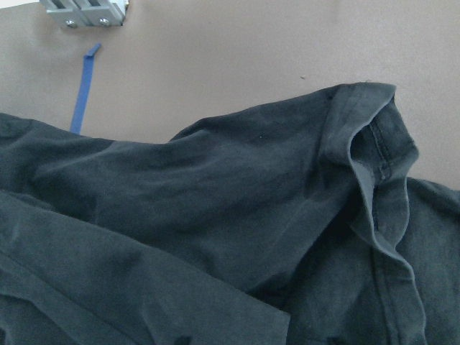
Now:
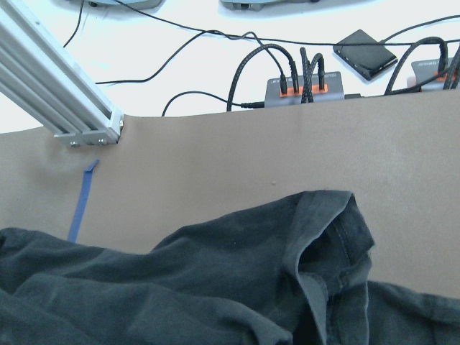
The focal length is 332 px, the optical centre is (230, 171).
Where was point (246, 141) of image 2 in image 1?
[273, 29]
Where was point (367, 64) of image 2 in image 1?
out of view
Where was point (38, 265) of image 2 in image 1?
[41, 153]
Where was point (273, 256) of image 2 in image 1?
[303, 151]
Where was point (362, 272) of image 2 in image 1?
[403, 166]
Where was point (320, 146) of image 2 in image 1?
[359, 37]
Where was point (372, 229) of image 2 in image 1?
[409, 128]
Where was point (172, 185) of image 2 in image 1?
[187, 74]
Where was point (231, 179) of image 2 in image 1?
[255, 70]
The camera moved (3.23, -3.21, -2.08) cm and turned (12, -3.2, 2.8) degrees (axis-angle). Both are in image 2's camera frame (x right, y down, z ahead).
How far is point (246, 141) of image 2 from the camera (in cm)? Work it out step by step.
Match in image 1: (273, 29)
Lens distortion: small
With the camera's turn undone = (273, 29) rotated by (-12, 3.2, -2.8) degrees = (284, 103)
Parallax in x = 284 - 246 = 38 px
Pixels from centre = 284 - 230 = 54 px
Depth = (focal length * move right - pixels from centre * move ahead) / parallax = (332 * 3.23 - 54 * (-2.08)) / 38 = (1072.36 - (-112.32)) / 38 = 1184.68 / 38 = 31.2 cm
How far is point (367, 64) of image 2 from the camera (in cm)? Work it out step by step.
Match in image 1: out of view, so can't triangulate
Depth ~ 42.8 cm
